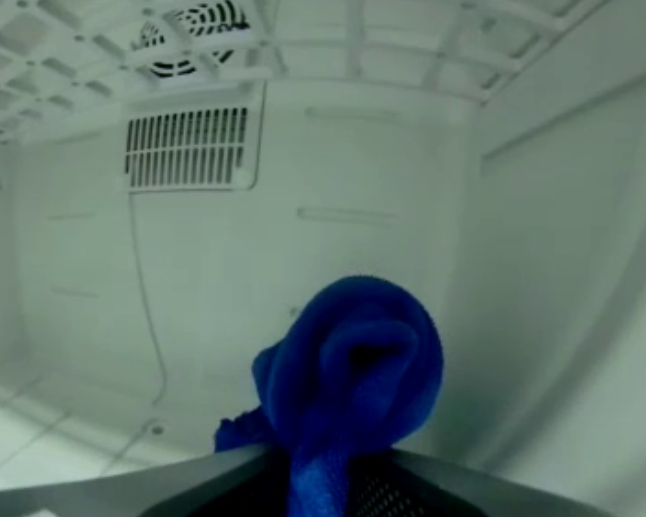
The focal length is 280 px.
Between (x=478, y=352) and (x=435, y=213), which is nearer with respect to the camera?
(x=478, y=352)

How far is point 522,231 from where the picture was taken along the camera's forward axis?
0.093m

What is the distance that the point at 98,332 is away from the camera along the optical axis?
0.578 feet

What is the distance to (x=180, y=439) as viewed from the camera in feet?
0.455

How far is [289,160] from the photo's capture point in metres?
0.162

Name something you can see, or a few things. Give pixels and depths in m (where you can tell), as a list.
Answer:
- compartment floor (8, 433)
- wire shelf (281, 10)
- back wall (281, 268): 0.165 m
- blue cloth (356, 365): 0.089 m

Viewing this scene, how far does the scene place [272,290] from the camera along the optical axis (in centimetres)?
16.6

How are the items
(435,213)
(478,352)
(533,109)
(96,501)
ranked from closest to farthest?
(96,501), (533,109), (478,352), (435,213)

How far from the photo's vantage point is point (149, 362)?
0.174 m

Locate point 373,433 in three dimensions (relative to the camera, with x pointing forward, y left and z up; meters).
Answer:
(0.084, -0.018, -0.061)

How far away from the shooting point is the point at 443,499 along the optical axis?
0.051 m

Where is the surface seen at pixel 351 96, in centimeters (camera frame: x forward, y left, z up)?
(15.4, -1.6, 9.5)

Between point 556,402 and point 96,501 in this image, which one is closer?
point 96,501

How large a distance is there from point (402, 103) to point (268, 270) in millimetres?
125

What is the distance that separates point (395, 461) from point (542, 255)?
8.6 centimetres

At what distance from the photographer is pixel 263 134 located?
162mm

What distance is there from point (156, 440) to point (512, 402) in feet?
0.627

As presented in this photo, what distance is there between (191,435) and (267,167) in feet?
0.569
